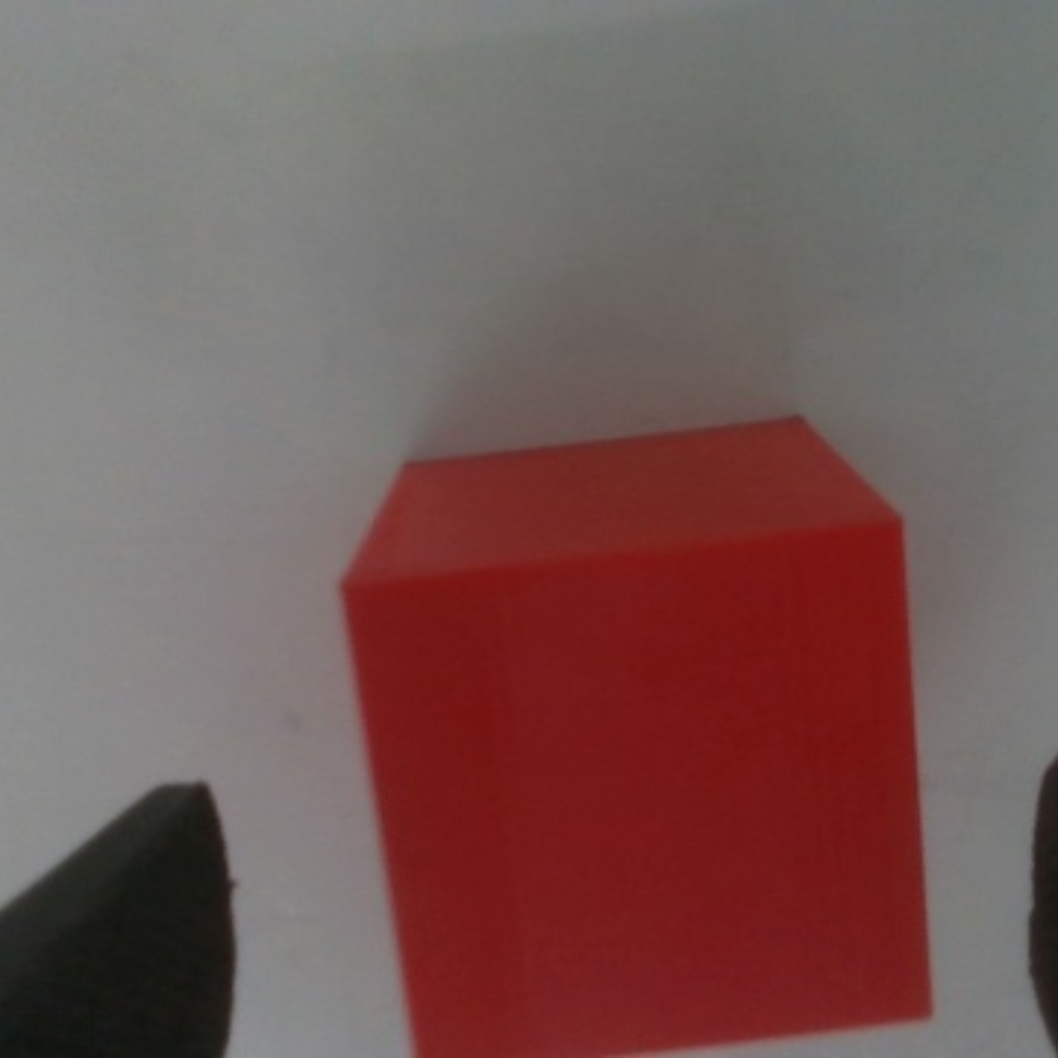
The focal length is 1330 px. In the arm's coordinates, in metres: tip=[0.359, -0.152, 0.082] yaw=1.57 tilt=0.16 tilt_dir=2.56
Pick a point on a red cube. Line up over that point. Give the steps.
Red cube: pixel (639, 733)
Where the gripper would land: (639, 852)
Error right in the picture ≈ 0.001 m
Error up in the picture ≈ 0.011 m
Picture right, in the arm's axes = (cos(yaw), sin(yaw)) = (cos(1.57), sin(1.57)) = (0.001, 1.000)
Picture up, in the arm's axes = (-sin(yaw), cos(yaw)) = (-1.000, 0.001)
Move = error right × picture right + error up × picture up = 0.001 × (0.001, 1.000) + 0.011 × (-1.000, 0.001) = (-0.011, 0.001) m
New position = tip + move = (0.359, -0.152) + (-0.011, 0.001) = (0.348, -0.151) m
Length of the move = √((-0.011)² + 0.001²) = 0.011 m
Lined up to begin with (within 0.02 m)? 0.011 < 0.02, so yes
